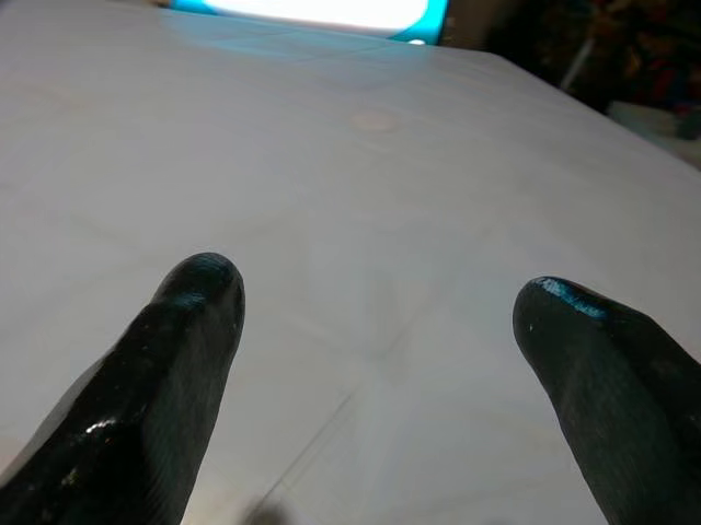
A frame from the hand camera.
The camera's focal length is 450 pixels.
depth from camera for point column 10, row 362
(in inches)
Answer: About 7.1 inches.
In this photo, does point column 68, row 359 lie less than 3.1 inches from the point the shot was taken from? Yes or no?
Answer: No.
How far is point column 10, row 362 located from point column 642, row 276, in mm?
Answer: About 371 millimeters.
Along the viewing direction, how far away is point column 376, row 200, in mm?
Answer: About 332 millimeters.
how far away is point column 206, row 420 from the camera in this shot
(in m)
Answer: About 0.081 meters.
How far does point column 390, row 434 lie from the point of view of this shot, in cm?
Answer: About 18.6 centimeters.
